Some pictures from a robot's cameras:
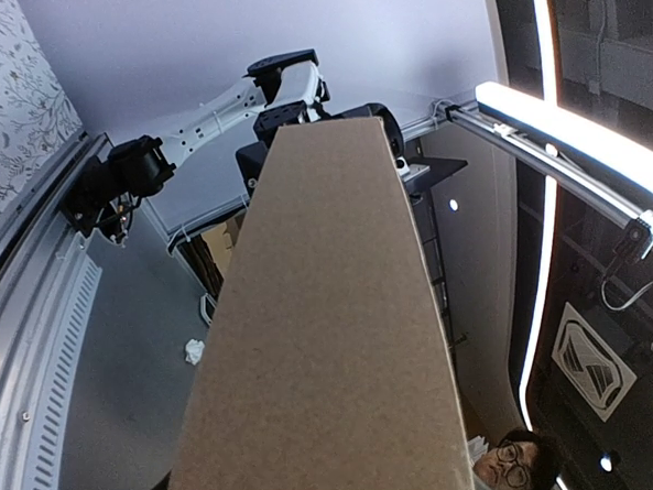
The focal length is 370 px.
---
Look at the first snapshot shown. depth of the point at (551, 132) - 52 cm.
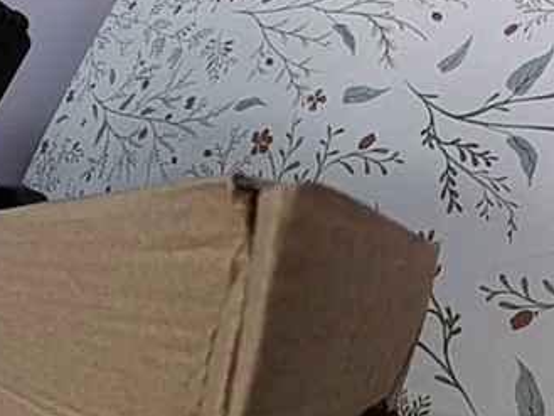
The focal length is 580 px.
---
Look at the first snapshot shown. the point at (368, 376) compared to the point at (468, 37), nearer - The point at (368, 376).
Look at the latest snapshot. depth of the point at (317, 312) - 7 cm.
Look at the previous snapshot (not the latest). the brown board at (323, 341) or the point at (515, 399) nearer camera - The brown board at (323, 341).
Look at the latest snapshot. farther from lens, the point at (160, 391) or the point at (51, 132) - The point at (51, 132).
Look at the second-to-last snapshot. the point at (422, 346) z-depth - 7 cm.
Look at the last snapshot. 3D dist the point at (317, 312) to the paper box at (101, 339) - 4 cm.
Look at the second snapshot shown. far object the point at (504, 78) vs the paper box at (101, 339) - The point at (504, 78).
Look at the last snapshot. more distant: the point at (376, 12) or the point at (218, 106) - The point at (218, 106).
